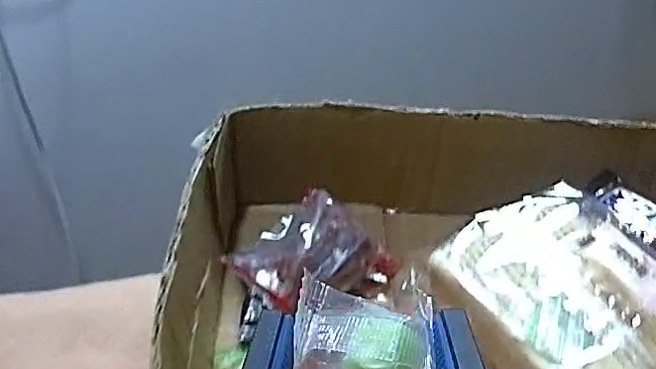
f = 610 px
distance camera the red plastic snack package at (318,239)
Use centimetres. Approx. 23.9 centimetres
